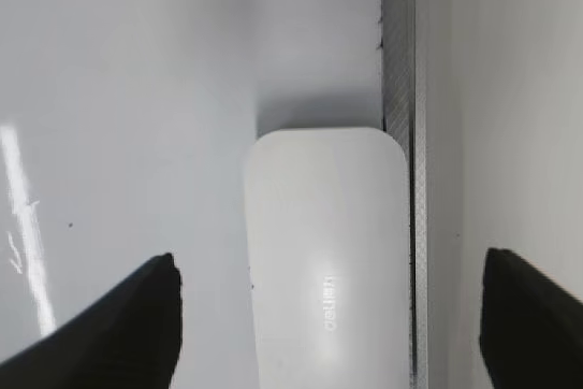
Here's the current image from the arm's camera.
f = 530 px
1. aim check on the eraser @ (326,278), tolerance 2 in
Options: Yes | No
No
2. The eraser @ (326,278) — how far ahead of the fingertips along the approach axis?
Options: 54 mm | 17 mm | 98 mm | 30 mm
98 mm
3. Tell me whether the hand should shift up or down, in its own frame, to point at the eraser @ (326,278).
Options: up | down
down
